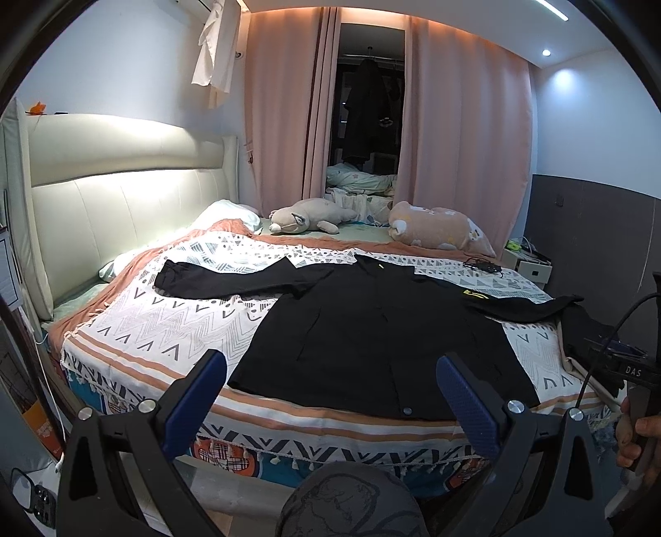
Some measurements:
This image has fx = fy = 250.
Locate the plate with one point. Not found
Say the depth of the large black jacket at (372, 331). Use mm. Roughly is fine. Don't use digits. Five hundred thirty-eight millimetres
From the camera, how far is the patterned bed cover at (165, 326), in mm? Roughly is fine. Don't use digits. Four hundred eighty-three millimetres
